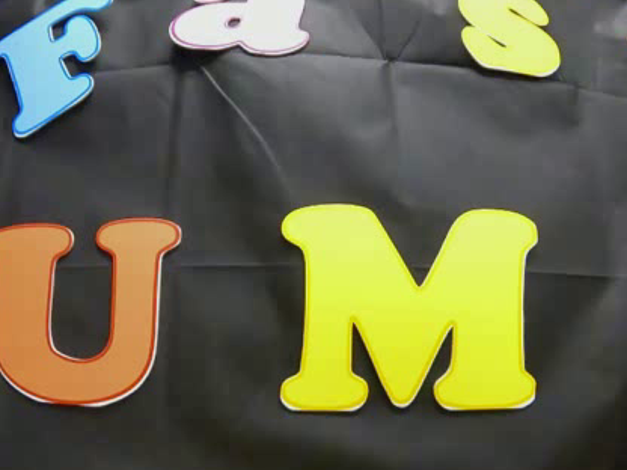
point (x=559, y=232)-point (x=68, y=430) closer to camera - point (x=68, y=430)
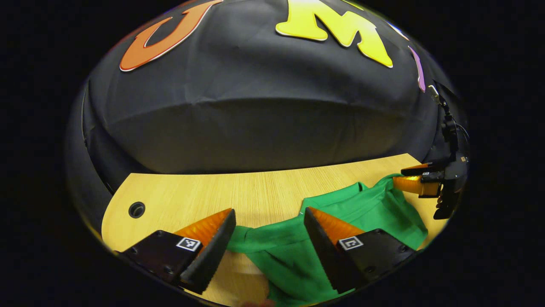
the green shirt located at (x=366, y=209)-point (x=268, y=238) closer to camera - point (x=268, y=238)
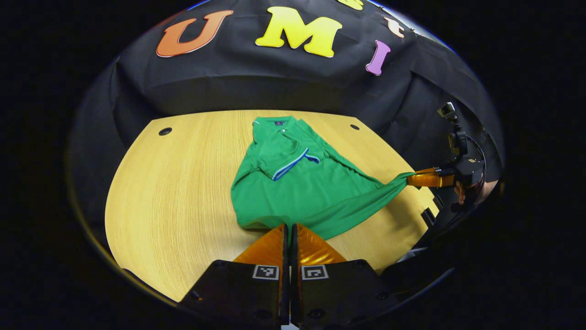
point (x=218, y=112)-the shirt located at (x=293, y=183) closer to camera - the shirt located at (x=293, y=183)
